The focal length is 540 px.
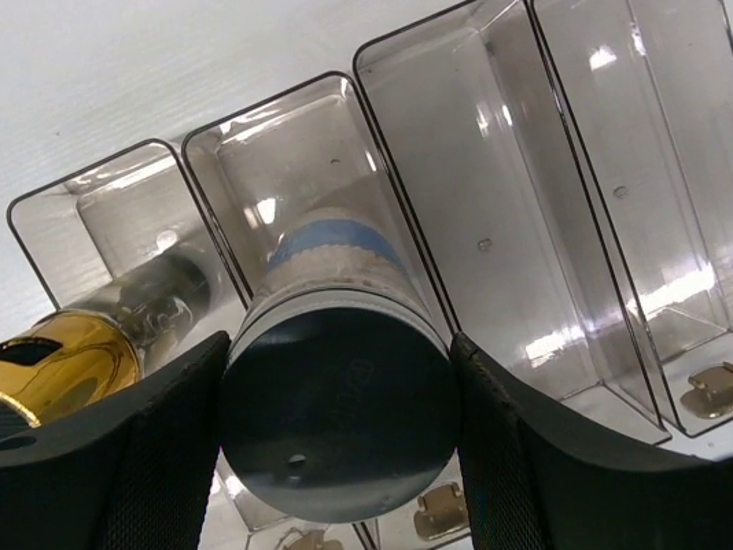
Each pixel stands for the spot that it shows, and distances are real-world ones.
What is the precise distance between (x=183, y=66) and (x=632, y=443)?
0.887 ft

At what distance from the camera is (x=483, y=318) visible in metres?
0.31

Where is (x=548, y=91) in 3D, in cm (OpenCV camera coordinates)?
(9.8, -9.9, 29.1)

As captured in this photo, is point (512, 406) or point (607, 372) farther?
point (607, 372)

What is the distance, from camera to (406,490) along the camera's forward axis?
4.98 inches

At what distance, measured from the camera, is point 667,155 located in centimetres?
30.3

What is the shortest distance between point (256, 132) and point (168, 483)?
0.22 meters

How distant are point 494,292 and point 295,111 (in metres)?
0.15

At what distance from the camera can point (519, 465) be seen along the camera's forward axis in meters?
0.08

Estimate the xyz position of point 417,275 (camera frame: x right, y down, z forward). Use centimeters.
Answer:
(2.9, 0.0, 30.4)

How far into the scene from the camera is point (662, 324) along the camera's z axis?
32.4cm

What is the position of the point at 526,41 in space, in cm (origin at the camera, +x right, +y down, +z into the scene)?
(8.5, -12.3, 28.5)

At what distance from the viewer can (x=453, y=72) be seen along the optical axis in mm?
285

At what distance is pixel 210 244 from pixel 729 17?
0.31 m

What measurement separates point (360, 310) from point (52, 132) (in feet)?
0.79

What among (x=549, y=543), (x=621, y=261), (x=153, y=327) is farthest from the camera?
(x=621, y=261)

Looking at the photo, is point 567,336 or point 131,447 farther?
point 567,336

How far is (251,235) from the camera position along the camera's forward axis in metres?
0.29

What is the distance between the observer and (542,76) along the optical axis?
290 mm

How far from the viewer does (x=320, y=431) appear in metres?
0.12

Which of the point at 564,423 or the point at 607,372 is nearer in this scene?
the point at 564,423

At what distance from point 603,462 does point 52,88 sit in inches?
11.92

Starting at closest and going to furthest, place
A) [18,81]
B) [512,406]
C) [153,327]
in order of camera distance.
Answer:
[512,406] → [153,327] → [18,81]
